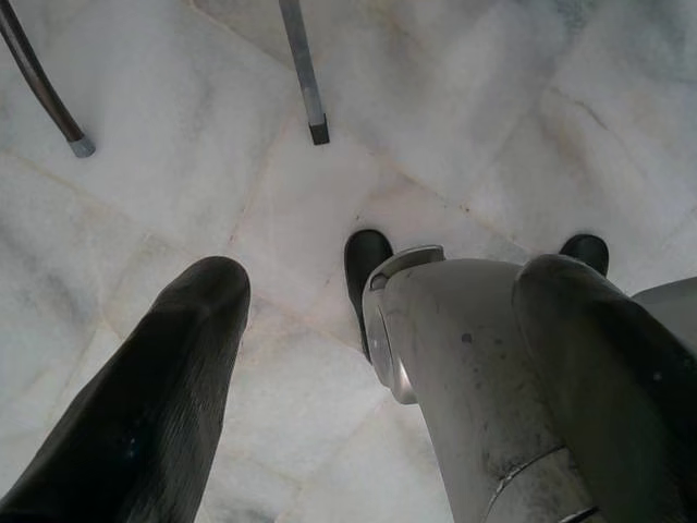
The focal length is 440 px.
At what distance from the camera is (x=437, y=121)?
0.580 metres

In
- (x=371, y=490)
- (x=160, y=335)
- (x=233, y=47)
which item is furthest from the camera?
(x=371, y=490)

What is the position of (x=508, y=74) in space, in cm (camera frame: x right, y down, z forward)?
(21.0, -25.0, 57.5)

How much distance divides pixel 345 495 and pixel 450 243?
1.322 ft

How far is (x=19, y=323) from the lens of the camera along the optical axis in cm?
60.7

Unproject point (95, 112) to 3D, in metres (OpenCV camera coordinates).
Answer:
(-0.335, -0.198, 0.568)

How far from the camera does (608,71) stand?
1.899 feet

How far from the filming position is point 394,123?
0.578 meters

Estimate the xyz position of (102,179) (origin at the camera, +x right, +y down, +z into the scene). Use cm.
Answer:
(-33.1, -11.2, 57.9)

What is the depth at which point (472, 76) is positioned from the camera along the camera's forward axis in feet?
1.883

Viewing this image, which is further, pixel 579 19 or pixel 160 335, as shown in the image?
pixel 579 19

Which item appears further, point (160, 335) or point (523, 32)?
point (523, 32)

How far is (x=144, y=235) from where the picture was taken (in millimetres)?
590

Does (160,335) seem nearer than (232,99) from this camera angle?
Yes

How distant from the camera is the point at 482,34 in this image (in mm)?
567

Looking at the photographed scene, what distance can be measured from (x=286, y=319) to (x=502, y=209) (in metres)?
0.334

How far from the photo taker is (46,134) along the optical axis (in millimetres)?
571

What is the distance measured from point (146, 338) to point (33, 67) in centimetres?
56.8

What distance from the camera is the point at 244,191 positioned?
58.3 centimetres

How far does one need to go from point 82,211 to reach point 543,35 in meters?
0.661

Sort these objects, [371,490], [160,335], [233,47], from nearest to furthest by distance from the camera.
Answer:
[160,335] < [233,47] < [371,490]

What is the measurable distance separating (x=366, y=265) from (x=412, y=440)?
0.895 ft

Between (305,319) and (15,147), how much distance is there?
1.477ft
